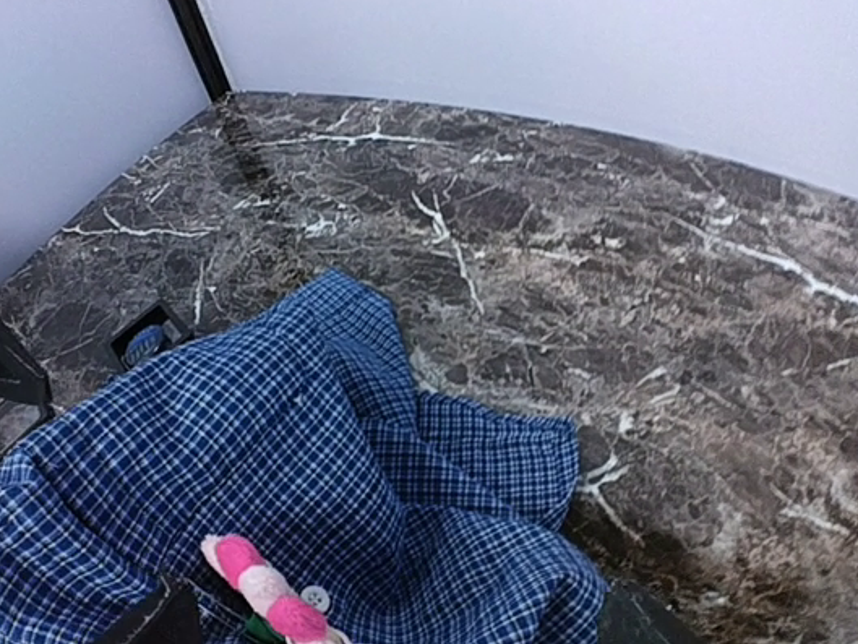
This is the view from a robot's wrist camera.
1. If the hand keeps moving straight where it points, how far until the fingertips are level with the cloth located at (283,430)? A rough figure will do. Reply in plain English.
0.12m from the fingertips.
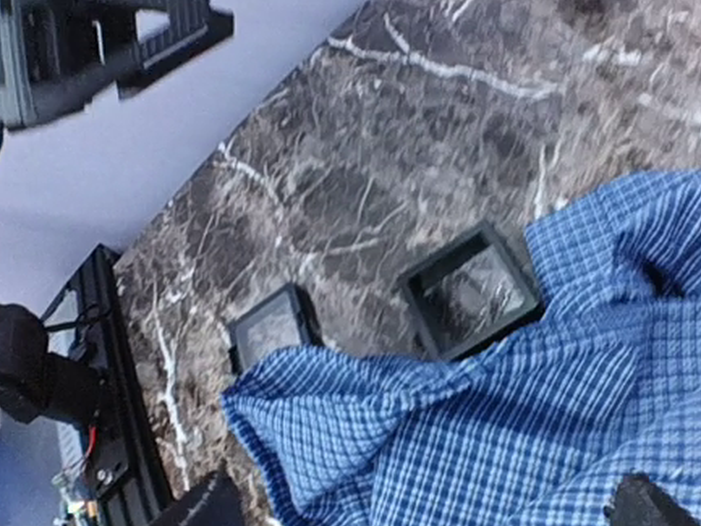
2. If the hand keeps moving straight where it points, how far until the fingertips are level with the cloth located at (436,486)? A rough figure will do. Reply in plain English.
0.08m from the fingertips.
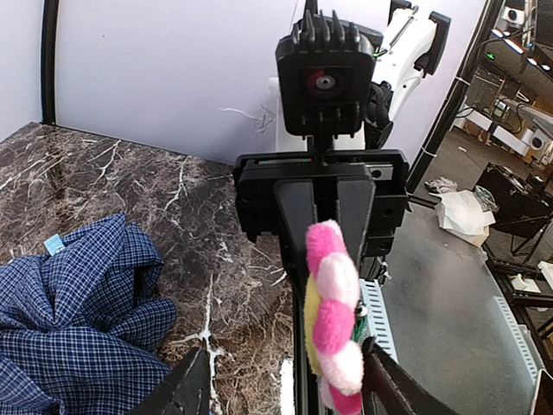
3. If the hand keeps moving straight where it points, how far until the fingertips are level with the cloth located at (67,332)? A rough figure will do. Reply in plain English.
0.07m from the fingertips.
